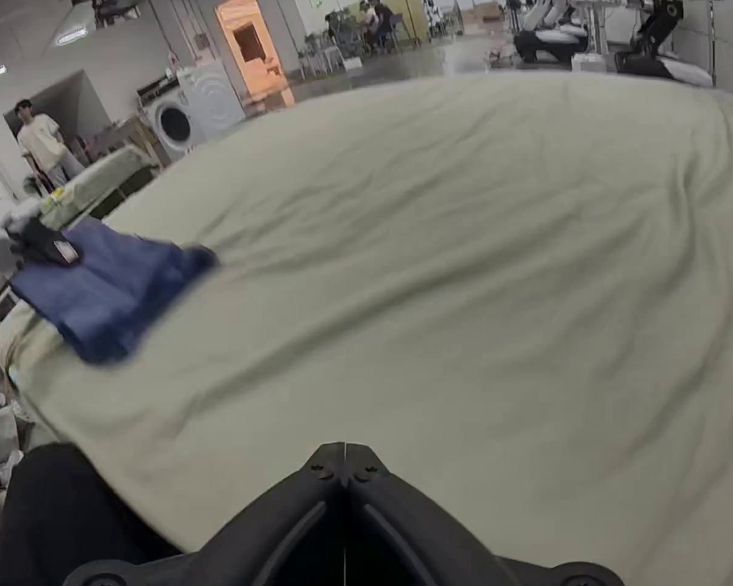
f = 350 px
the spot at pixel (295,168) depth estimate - 516 mm.
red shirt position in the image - Not visible.
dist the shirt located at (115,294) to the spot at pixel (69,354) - 109 mm.
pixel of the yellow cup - Not in frame.
